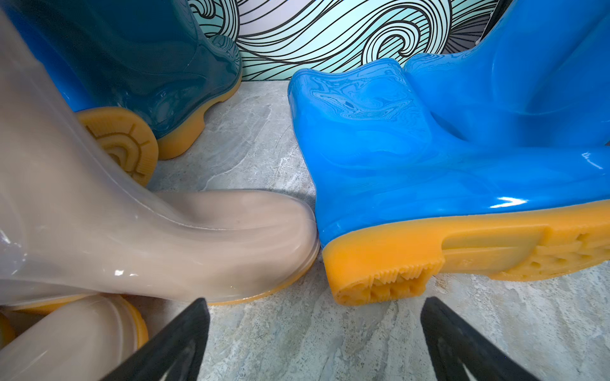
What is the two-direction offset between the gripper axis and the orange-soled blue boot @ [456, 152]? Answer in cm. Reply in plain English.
The in-plane displacement from the gripper axis to the orange-soled blue boot @ [456, 152] amounts to 10.8 cm right and 3.9 cm up.
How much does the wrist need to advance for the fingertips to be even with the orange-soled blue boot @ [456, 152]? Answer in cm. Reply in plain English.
Ignoring sideways offset, the orange-soled blue boot @ [456, 152] is ahead of the fingertips along the gripper's pointing direction by 9.2 cm.
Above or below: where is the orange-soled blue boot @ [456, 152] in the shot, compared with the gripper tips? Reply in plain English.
The orange-soled blue boot @ [456, 152] appears above the gripper tips in the shot.
